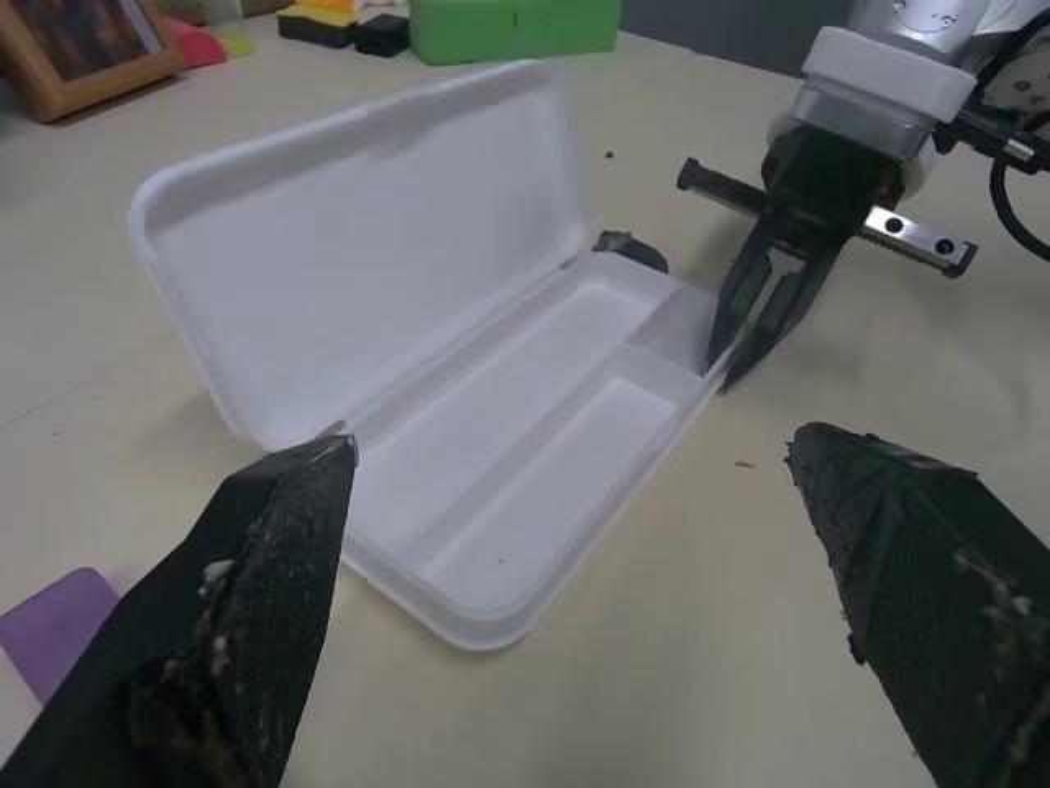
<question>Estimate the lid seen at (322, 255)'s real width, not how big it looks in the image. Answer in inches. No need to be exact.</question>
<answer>roughly 4 inches</answer>
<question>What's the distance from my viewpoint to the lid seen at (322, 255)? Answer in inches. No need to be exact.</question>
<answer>roughly 8 inches</answer>
